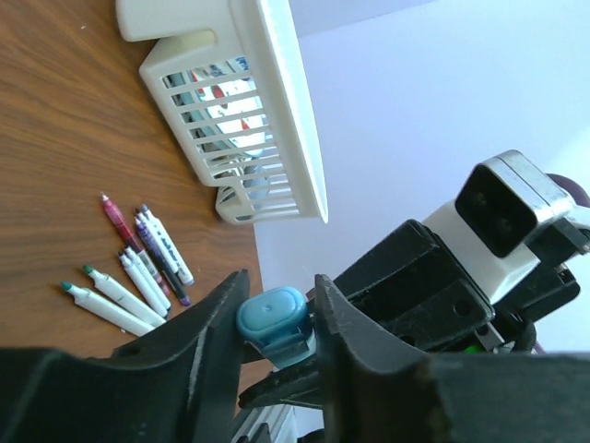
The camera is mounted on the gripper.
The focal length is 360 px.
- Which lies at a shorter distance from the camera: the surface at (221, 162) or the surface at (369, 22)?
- the surface at (221, 162)
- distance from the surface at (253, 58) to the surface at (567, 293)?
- roughly 332 millimeters
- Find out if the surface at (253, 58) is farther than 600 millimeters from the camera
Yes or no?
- no
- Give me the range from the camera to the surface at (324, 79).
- roughly 813 millimeters
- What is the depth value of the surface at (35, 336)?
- roughly 221 millimeters
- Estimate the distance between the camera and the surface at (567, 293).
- roughly 247 millimeters
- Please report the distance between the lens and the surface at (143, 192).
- roughly 368 millimeters
